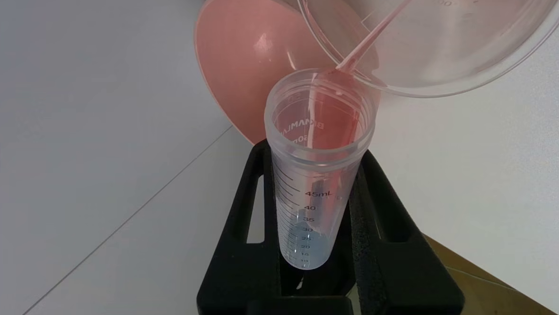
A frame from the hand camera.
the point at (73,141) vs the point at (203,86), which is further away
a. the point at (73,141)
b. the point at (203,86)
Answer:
b
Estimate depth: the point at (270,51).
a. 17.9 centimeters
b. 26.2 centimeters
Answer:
b
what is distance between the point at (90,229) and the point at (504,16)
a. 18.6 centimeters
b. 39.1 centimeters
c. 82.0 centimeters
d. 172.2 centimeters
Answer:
b
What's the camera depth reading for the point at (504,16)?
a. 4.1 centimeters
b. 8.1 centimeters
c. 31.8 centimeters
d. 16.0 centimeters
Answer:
d
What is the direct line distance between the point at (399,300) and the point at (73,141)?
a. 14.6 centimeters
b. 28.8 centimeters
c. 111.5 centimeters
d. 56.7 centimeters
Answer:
b
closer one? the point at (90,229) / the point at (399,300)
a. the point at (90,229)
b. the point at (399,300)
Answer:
b
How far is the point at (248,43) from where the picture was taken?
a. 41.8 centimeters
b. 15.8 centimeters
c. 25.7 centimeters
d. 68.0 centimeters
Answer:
c
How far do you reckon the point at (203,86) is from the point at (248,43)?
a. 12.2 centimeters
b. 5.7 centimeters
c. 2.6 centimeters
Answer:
a
